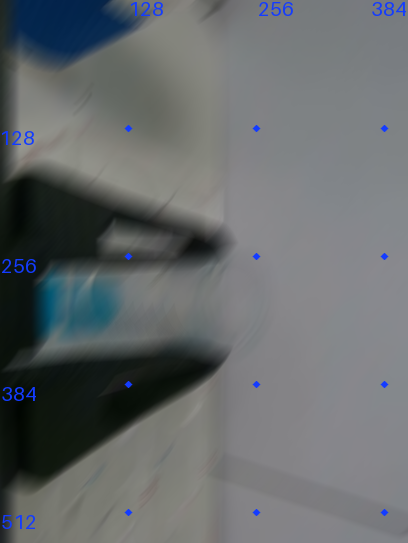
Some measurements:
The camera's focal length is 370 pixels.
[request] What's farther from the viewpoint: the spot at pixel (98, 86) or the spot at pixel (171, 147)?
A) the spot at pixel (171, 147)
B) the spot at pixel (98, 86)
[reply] A
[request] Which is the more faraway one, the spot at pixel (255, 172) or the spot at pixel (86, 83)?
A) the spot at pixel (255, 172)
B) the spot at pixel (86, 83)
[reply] A
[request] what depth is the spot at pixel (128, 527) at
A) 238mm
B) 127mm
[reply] A
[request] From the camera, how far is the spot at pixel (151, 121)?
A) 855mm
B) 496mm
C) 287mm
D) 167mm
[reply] C
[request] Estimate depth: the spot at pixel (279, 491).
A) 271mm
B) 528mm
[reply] A
